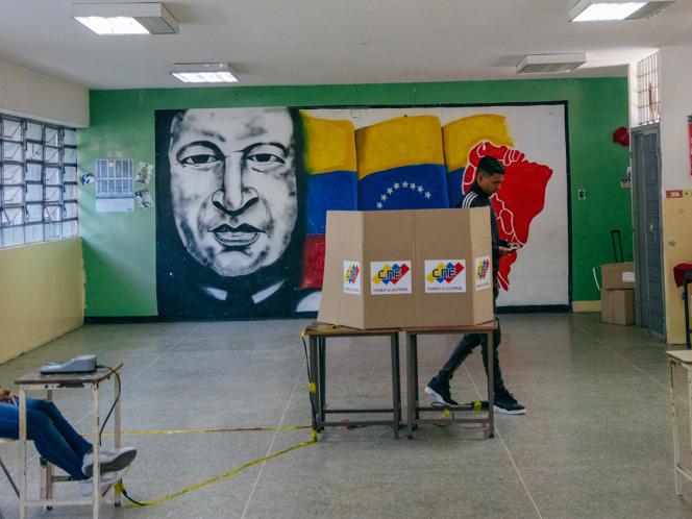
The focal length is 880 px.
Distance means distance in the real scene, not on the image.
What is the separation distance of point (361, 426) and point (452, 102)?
20.3ft

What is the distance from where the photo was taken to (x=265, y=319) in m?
11.0

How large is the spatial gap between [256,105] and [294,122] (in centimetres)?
51

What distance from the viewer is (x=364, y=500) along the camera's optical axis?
4.39 metres

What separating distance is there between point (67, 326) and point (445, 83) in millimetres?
5452

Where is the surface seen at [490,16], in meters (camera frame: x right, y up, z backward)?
(1.13, 1.91, -6.89)

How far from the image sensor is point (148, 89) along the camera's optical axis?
1088 centimetres

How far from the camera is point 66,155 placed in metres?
10.7

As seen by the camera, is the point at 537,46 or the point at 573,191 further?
the point at 573,191

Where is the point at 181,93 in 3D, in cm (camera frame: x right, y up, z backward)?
(-204, 207, -1090)

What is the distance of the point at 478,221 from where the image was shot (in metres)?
5.39

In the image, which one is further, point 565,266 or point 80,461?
point 565,266

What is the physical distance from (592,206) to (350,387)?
5290mm

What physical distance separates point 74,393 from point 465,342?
10.4ft

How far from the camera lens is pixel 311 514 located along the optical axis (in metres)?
4.23

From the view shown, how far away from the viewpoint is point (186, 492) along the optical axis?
15.0 ft

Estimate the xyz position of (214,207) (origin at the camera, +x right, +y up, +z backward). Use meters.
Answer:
(-1.64, 0.64, -10.93)

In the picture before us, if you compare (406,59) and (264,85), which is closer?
(406,59)

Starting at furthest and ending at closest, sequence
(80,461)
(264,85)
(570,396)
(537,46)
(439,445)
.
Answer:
(264,85)
(537,46)
(570,396)
(439,445)
(80,461)

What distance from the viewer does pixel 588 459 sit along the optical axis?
4.96 meters

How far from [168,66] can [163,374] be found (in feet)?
10.9

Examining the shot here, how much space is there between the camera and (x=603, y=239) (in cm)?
1095

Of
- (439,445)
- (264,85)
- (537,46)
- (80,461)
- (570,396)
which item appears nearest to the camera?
(80,461)
